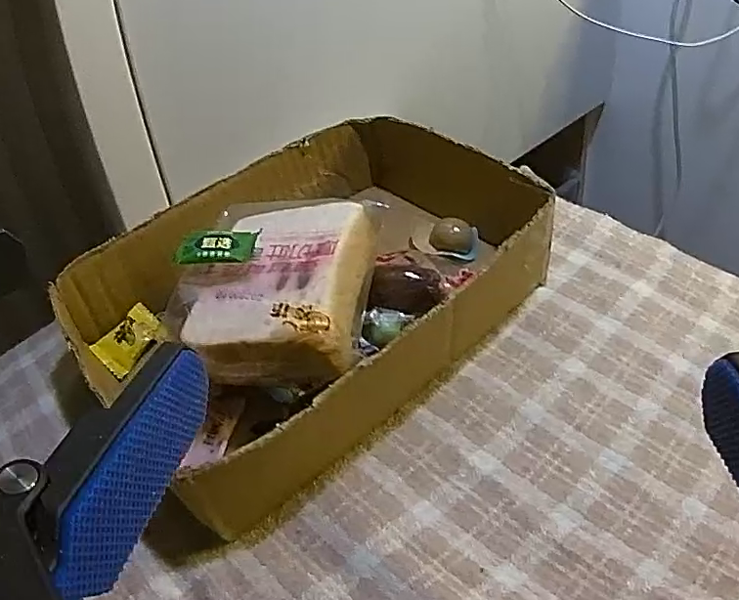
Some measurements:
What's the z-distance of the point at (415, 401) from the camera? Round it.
12 inches
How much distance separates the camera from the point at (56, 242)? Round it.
20 inches
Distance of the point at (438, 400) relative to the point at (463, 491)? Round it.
2 inches
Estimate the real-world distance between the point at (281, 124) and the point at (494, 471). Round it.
12 inches
